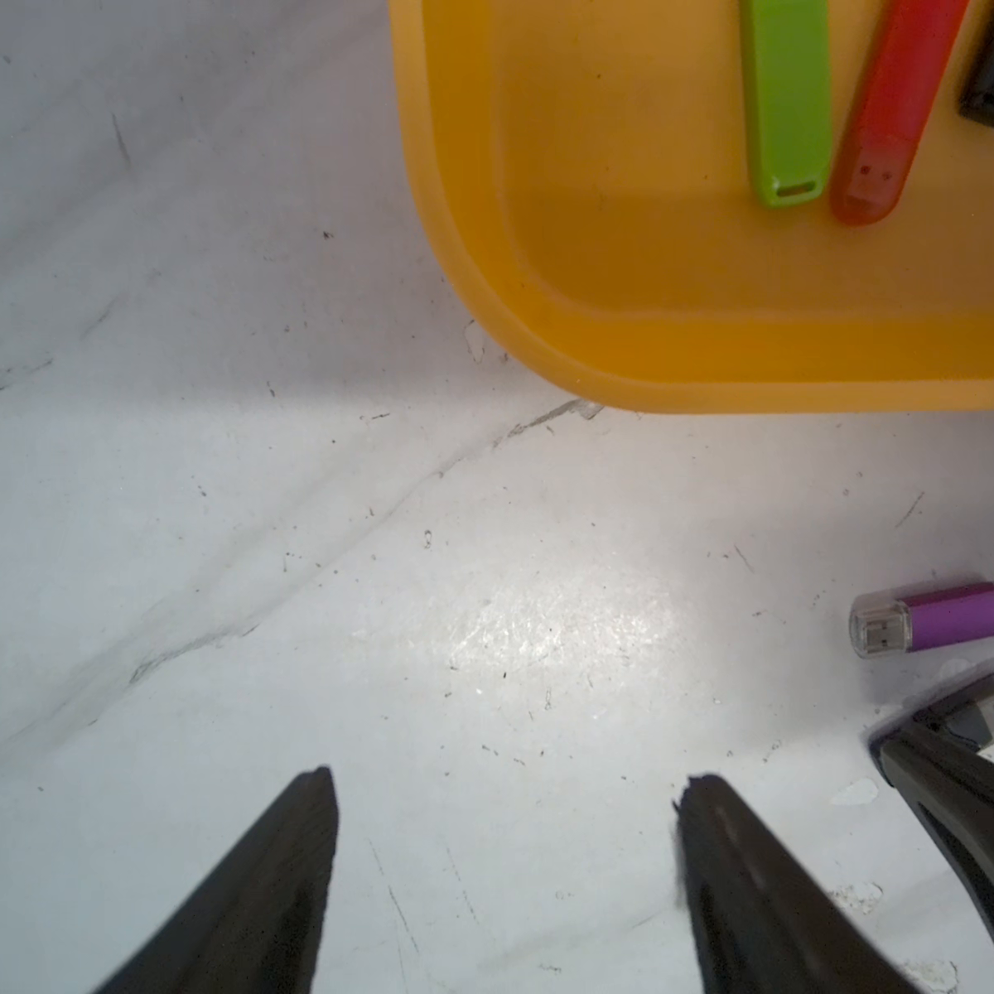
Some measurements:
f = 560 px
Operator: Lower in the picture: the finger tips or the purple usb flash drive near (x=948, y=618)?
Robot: The finger tips are lower in the picture.
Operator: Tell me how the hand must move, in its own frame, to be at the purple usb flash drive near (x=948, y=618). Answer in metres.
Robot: The gripper should go 0.142 metres right, 0.031 metres down and 0.084 metres forward.
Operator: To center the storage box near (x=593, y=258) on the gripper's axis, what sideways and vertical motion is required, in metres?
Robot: Aligning the claw with the storage box near (x=593, y=258) in the gripper's frame takes 0.021 metres right and 0.071 metres up.
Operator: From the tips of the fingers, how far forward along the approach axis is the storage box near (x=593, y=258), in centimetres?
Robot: About 10.8 centimetres, forward only.
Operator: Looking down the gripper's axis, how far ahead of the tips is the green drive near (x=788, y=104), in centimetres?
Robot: 10.8 centimetres in the pointing direction.
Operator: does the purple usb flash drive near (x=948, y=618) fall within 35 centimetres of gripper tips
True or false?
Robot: True
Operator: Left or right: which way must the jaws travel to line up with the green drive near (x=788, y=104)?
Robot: The answer is right.
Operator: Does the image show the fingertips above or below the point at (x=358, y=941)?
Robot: In the image, the fingertips are above the point at (x=358, y=941).
